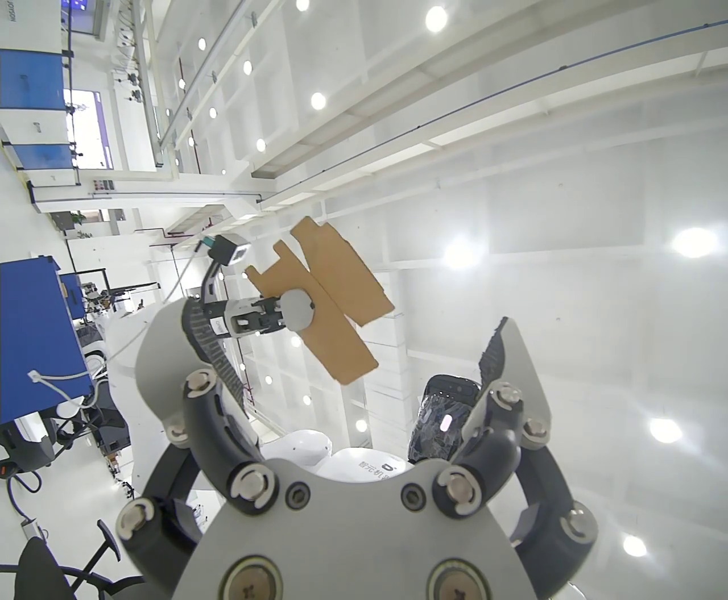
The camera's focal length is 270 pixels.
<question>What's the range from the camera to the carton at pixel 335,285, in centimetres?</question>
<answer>37cm.</answer>
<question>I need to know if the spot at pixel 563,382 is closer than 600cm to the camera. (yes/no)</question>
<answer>Yes.</answer>
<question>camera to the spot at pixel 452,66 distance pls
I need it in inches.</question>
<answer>151in.</answer>
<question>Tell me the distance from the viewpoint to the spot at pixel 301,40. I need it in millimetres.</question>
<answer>4105mm.</answer>
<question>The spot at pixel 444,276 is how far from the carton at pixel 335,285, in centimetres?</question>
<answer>519cm.</answer>
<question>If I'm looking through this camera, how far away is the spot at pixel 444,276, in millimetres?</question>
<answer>5224mm.</answer>
